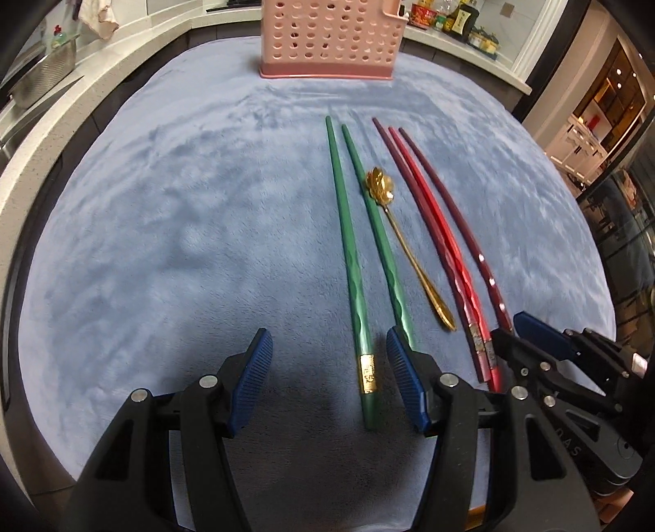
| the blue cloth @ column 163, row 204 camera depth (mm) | 139 |
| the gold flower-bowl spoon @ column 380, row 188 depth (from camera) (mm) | 164 |
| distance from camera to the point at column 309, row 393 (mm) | 112 |
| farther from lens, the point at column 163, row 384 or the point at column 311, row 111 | point at column 311, row 111 |
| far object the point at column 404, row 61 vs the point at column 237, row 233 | point at column 404, row 61 |
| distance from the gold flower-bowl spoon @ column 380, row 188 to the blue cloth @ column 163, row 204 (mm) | 149 |
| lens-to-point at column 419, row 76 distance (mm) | 307 |
